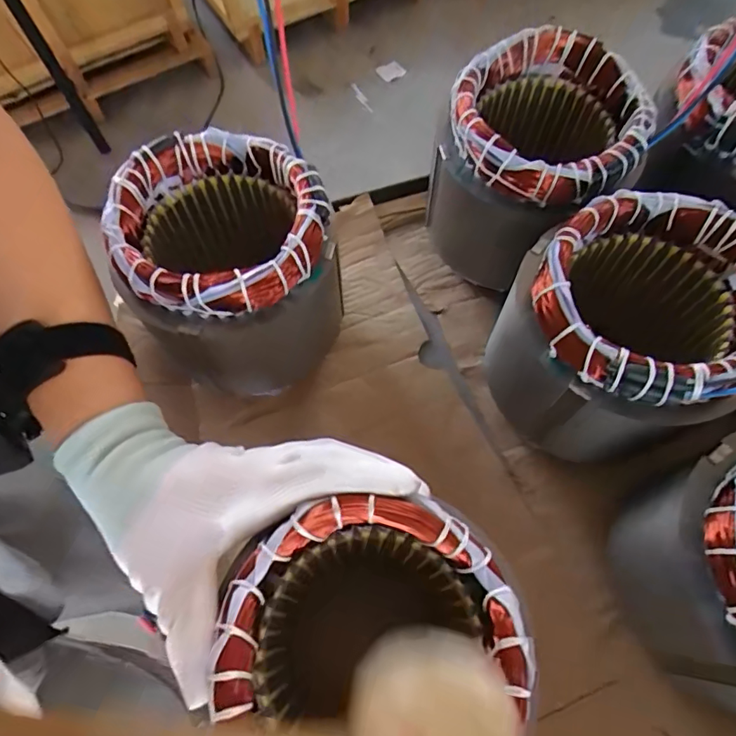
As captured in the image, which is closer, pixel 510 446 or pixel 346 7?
pixel 510 446

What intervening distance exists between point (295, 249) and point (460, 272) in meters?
0.213

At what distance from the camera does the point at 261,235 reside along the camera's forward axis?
1.279 feet

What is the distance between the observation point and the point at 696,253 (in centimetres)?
32.4

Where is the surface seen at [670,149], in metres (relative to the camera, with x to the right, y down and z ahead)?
(0.236, -0.171, 0.381)

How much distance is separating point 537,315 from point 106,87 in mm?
1925

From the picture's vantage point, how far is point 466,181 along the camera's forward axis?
14.45 inches

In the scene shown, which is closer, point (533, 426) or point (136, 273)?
point (136, 273)

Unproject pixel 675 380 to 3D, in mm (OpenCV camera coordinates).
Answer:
(162, 7, 258)

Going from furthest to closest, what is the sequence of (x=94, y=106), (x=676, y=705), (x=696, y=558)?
(x=94, y=106) → (x=676, y=705) → (x=696, y=558)

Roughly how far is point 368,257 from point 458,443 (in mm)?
204

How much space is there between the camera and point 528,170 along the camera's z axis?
33.0cm

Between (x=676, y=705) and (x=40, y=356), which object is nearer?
(x=40, y=356)

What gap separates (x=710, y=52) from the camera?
37.0 cm

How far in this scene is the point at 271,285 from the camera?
0.310m

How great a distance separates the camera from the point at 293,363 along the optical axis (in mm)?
397

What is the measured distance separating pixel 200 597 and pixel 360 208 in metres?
0.391

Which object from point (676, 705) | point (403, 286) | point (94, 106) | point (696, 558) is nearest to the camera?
point (696, 558)

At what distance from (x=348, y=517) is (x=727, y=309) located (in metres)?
0.275

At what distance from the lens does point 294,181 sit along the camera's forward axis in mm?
330

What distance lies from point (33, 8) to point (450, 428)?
1923 mm

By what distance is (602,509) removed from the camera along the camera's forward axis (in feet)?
1.248

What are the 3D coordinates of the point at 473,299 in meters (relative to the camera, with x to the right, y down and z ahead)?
(0.102, -0.067, 0.473)
